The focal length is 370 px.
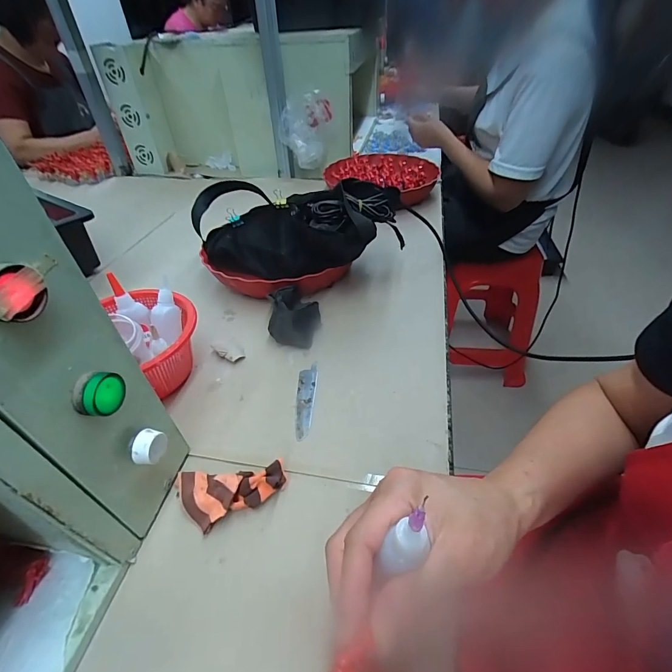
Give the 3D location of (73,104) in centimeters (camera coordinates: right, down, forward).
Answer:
(-85.8, -75.8, 121.9)

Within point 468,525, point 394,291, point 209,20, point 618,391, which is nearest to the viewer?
point 468,525

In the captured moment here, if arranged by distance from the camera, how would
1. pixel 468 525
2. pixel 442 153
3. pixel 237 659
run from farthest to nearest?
pixel 442 153 > pixel 237 659 > pixel 468 525

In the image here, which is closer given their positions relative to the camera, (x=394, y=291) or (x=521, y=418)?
(x=394, y=291)

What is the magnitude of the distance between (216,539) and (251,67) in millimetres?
877

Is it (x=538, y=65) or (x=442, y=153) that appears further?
(x=442, y=153)

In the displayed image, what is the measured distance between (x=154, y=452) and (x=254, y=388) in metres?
0.148

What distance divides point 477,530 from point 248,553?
0.622 feet

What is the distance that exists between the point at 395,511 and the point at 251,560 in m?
0.160

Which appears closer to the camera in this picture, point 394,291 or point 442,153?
point 394,291

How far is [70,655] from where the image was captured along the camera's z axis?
0.795 feet

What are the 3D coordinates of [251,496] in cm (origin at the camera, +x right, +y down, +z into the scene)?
(-7.2, 13.5, 31.5)

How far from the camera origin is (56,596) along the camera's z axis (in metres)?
0.265

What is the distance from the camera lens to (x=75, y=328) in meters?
0.224

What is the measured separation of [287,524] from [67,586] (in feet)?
0.527

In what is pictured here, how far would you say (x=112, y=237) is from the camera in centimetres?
95.0

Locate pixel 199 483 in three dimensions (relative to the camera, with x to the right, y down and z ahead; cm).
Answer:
(-11.8, 12.8, 32.3)

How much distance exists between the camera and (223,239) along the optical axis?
22.62 inches

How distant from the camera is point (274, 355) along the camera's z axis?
0.459m

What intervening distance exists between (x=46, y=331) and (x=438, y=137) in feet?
3.143

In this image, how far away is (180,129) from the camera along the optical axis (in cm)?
106.7

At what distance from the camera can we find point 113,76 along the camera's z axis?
847mm

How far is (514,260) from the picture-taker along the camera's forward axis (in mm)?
1043
